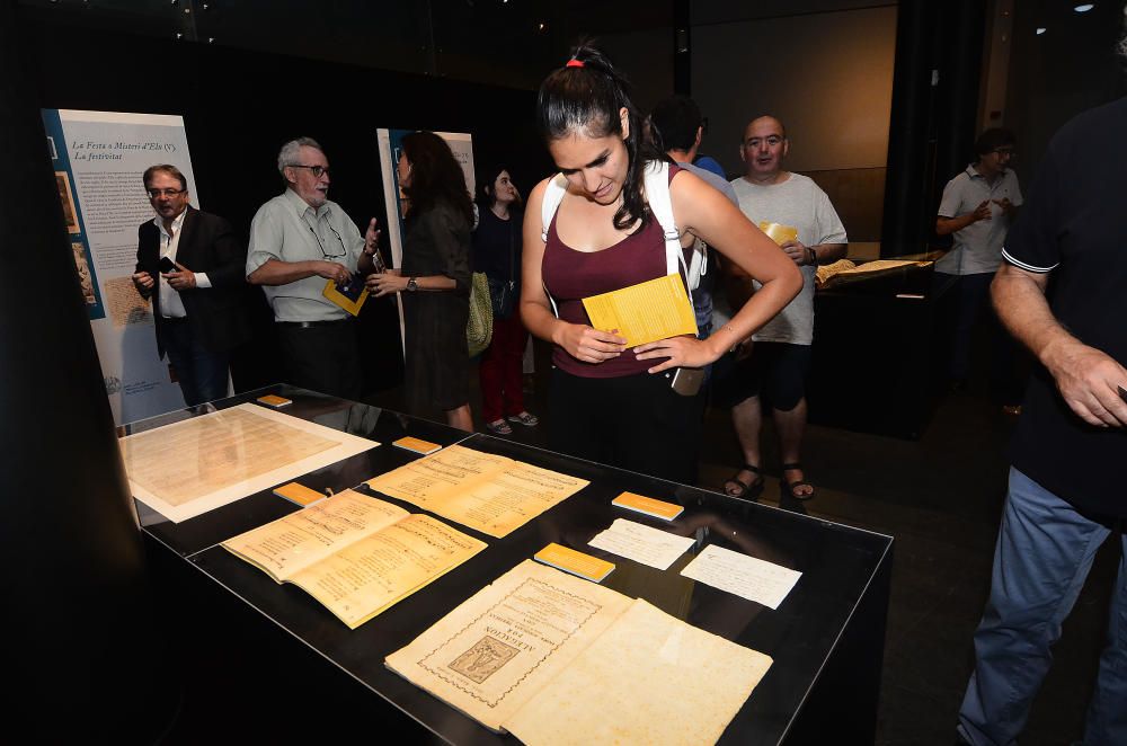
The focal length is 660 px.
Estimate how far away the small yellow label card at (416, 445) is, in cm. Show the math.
Endpoints: (392, 443), (441, 447)
Real span ~ 11.8 cm
Span in the image = sqrt((441 - 392)**2 + (447 - 443)**2) = 49 px
Depth = focal length * real span / span in the image = 660 * 11.8 / 49 = 158.9 cm
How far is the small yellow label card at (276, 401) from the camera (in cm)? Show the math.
Endpoints: (259, 397), (288, 405)
Real span ~ 9.1 cm
Span in the image = sqrt((288 - 259)**2 + (405 - 397)**2) = 30 px
Depth = focal length * real span / span in the image = 660 * 9.1 / 30 = 200.2 cm
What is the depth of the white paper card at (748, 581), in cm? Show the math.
Endpoints: (691, 560), (790, 592)
Real span ~ 15.5 cm
Span in the image = sqrt((790 - 691)**2 + (592 - 560)**2) = 104 px
Depth = focal length * real span / span in the image = 660 * 15.5 / 104 = 98.4 cm
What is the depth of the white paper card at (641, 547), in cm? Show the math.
Endpoints: (588, 543), (694, 540)
Real span ~ 17.7 cm
Span in the image = sqrt((694 - 588)**2 + (543 - 540)**2) = 106 px
Depth = focal length * real span / span in the image = 660 * 17.7 / 106 = 110.2 cm
